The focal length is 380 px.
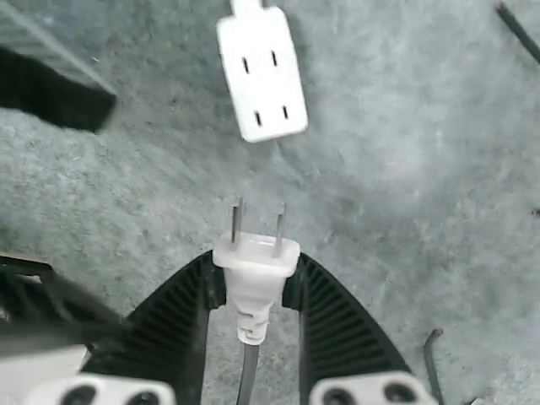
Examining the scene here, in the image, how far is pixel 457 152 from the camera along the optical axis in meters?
0.193

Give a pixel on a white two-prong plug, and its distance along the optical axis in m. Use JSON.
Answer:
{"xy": [255, 254], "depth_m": 0.127}

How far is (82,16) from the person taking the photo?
0.534 ft

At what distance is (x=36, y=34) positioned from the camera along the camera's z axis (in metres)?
0.104

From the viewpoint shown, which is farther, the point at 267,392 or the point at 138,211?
the point at 267,392

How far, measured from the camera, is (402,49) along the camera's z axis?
0.566 ft

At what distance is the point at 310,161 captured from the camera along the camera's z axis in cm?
19.3

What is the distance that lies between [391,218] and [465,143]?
5.2cm

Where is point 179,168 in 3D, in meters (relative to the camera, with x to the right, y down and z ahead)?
(-0.050, -0.017, 0.192)

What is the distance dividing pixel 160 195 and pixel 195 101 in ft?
0.172

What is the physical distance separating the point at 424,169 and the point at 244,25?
11.3 cm

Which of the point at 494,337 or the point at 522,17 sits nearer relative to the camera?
the point at 522,17

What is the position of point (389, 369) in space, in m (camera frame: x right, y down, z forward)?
(0.024, 0.036, 0.083)

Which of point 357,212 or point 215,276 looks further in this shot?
point 357,212

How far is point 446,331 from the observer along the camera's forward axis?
24.2 cm

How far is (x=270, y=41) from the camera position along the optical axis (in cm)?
15.5

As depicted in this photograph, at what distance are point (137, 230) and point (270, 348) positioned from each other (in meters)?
0.112

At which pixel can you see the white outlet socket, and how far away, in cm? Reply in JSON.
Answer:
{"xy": [262, 80], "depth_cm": 16.0}

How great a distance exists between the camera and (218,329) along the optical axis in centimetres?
23.1
